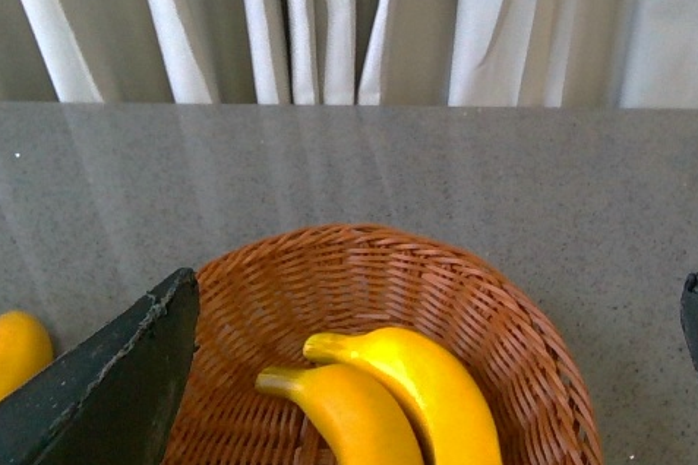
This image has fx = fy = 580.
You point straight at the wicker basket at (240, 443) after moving 8.8 centimetres left and 21.3 centimetres down.
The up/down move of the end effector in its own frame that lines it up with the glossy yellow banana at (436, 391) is 17.1 centimetres down.
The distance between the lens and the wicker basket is 30.4 centimetres.
